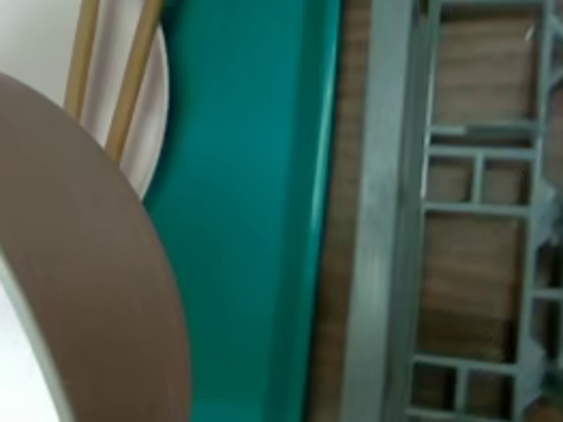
Pixel <557, 247> lies at roughly 25.3 cm from the camera.
Pixel <281, 393> lies at roughly 26.7 cm from the camera.
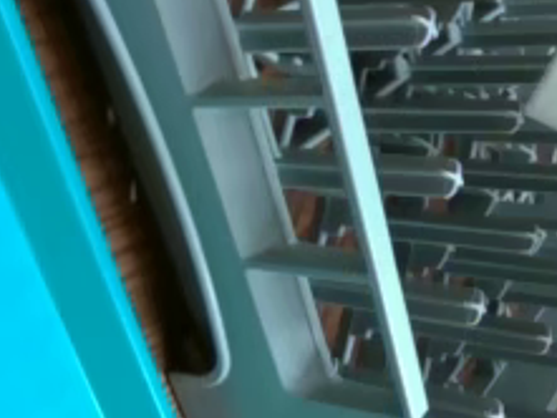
Pixel <439, 89> lies at roughly 38.2 cm from the camera.
Pixel <255, 26> lies at roughly 22.0 cm from the camera.
